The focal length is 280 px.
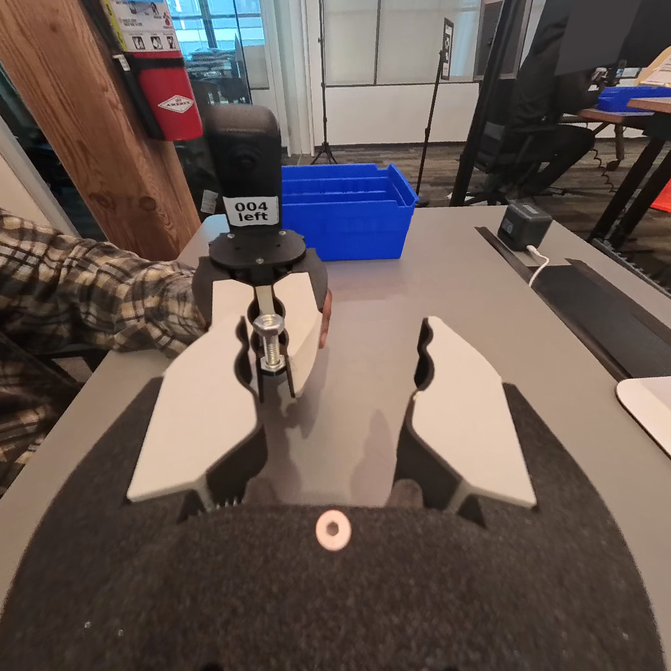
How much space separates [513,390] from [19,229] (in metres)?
0.490

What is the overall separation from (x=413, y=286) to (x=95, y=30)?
0.695 metres

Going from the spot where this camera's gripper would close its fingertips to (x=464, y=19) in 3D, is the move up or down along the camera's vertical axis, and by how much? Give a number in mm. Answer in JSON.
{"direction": "up", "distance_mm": 4055}

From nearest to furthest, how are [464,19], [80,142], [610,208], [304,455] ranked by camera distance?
[304,455], [80,142], [610,208], [464,19]

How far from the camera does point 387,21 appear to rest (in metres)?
3.581

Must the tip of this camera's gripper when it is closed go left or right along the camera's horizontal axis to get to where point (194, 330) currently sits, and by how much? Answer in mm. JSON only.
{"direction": "left", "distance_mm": 155}

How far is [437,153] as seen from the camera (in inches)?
165.17

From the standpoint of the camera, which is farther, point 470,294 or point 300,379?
point 470,294

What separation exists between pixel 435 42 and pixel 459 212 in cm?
487.4

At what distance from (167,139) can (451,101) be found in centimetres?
503.8

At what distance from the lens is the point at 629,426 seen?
0.264 metres

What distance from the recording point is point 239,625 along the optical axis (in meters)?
0.039

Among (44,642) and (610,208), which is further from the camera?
(610,208)

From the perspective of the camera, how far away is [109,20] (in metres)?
0.484

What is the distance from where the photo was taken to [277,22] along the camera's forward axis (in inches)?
132.41

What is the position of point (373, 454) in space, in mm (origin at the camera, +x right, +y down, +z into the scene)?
(34, 105, 250)

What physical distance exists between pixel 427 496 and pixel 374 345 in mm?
278

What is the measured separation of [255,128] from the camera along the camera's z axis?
164 mm

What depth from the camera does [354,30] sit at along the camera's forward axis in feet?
11.825

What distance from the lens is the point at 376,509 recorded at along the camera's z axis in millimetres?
52

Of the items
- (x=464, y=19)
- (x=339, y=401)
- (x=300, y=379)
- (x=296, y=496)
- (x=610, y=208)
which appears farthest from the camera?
(x=464, y=19)

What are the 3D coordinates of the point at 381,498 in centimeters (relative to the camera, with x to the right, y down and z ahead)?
(3.7, 13.0, 22.5)

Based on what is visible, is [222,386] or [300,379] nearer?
[222,386]

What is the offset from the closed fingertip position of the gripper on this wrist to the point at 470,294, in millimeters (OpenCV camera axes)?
(200, -51, 272)

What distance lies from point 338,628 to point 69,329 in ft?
1.520

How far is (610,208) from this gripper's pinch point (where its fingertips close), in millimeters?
2756

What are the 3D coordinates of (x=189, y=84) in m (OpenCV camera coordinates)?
(-0.300, -0.514, 0.577)
